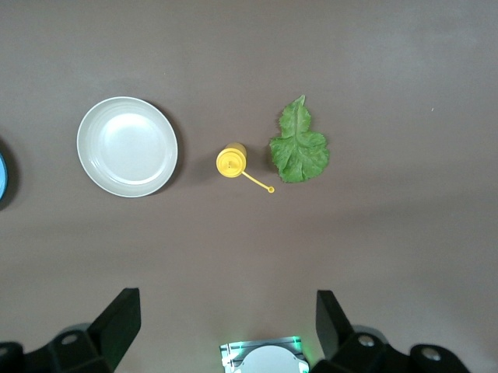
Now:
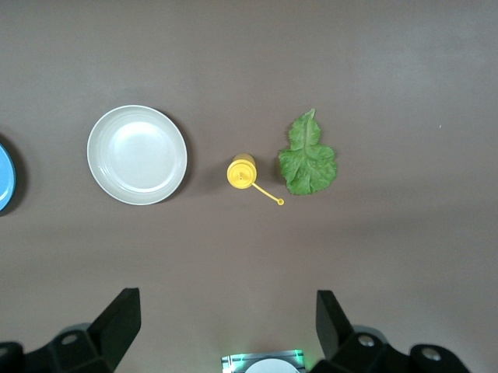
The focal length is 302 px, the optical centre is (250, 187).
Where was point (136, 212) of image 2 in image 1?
[129, 205]
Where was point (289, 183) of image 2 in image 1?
[281, 171]
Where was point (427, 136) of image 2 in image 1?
[419, 119]
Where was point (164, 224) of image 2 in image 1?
[158, 216]
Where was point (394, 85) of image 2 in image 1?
[385, 68]
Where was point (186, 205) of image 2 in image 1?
[179, 196]
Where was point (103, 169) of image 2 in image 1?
[94, 162]
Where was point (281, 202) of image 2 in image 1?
[271, 190]
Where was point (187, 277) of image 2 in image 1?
[183, 268]
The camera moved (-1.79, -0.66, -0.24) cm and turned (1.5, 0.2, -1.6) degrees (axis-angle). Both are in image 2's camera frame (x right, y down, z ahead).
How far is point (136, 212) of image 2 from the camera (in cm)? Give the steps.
Same point in image 1: (129, 205)
Lens distortion: small
Without the rotation = (129, 205) rotated by (-1.5, -0.2, 1.6) degrees = (127, 210)
Shift in x = 127 − 136 = -9 px, too small to triangulate
Depth ≈ 64.3 cm
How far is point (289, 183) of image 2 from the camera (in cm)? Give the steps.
Same point in image 1: (281, 171)
Lens distortion: small
Without the rotation = (281, 171) rotated by (-1.5, -0.2, 1.6) degrees = (280, 180)
Shift in x = 280 − 289 = -9 px, too small to triangulate
Depth ≈ 61.7 cm
